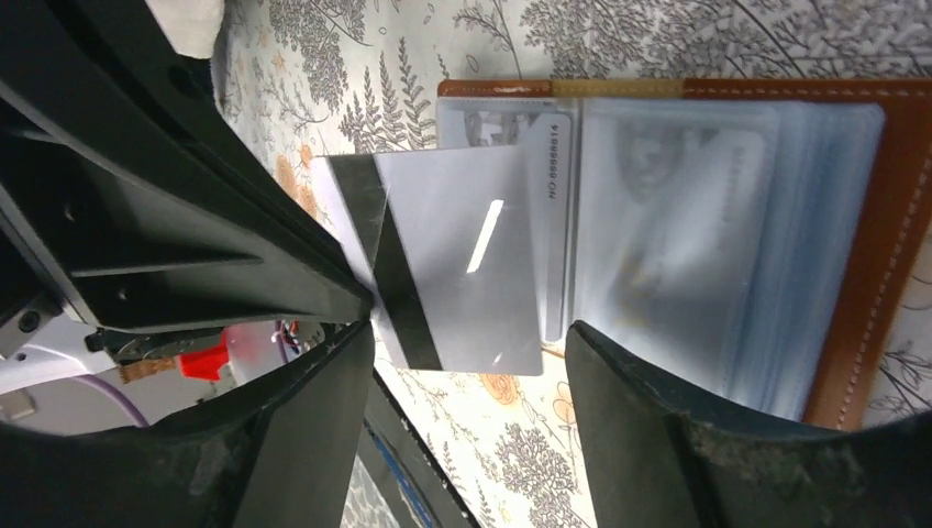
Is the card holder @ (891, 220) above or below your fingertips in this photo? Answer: above
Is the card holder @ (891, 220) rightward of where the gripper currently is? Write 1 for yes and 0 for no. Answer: 1
